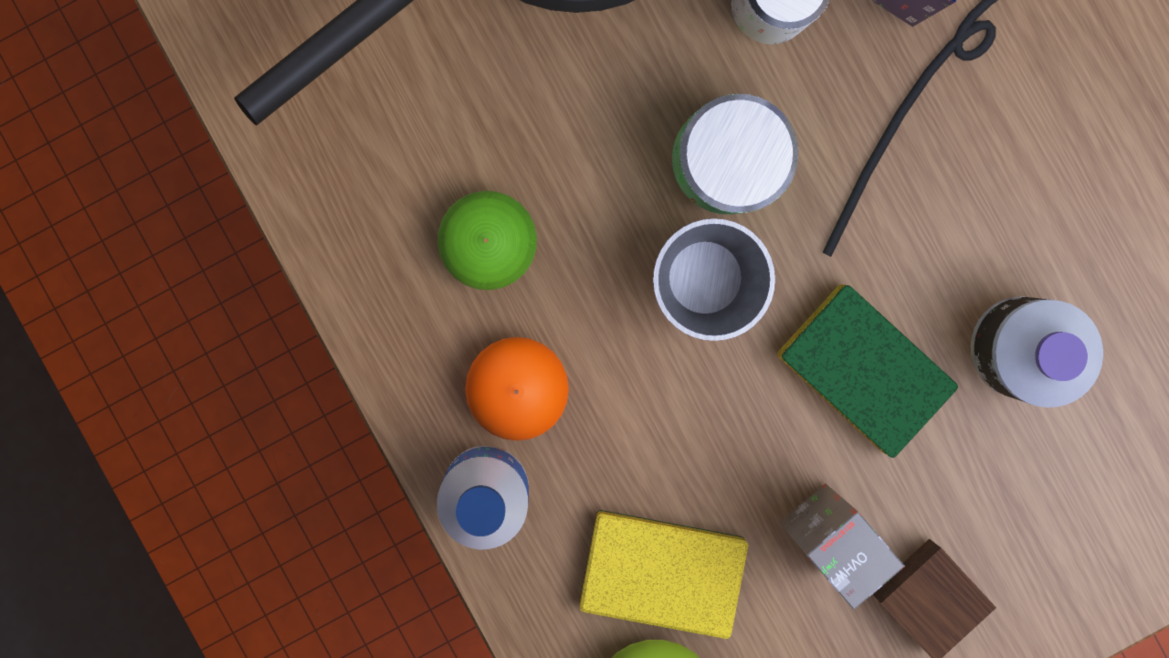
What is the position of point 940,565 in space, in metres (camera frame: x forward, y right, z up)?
(1.706, 0.230, -0.153)

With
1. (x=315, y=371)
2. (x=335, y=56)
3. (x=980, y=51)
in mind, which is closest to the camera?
(x=335, y=56)

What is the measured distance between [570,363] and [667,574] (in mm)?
154

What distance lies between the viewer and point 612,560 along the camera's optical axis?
5.670ft

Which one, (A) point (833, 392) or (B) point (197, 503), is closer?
(A) point (833, 392)

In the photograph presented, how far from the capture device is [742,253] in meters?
1.714

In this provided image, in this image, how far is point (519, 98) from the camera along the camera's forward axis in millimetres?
1745

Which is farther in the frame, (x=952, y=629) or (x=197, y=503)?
(x=197, y=503)

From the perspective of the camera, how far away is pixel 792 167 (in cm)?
164.1

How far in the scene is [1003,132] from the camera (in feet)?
5.745

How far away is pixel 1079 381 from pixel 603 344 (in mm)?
316

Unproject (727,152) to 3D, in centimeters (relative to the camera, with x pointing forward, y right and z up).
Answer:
(163.9, 8.9, 11.0)

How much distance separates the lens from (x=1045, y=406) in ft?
5.436

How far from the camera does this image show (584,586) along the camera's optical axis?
1.730 metres

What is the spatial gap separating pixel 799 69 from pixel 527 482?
0.328 meters

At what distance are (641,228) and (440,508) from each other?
0.805 ft

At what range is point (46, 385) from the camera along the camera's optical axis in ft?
8.002
